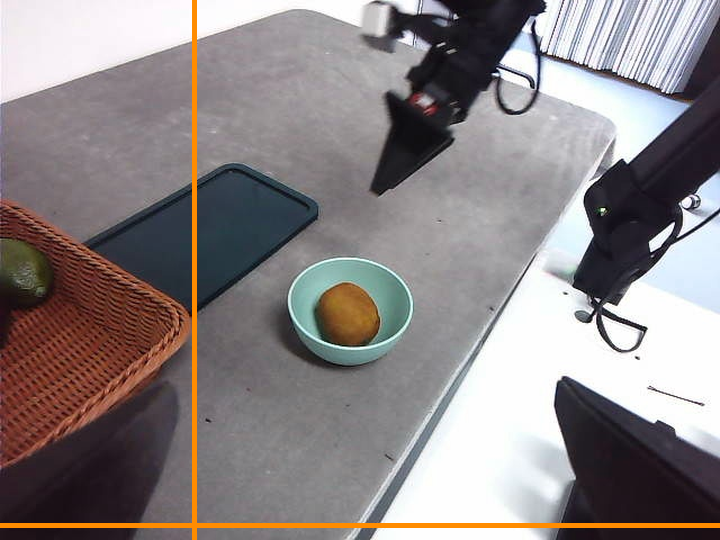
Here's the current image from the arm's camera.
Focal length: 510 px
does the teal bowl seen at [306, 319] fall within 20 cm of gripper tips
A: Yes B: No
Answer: B
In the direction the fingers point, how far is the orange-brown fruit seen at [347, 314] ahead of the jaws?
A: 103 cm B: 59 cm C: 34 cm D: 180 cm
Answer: C
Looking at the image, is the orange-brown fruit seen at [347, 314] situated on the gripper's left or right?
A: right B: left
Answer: B
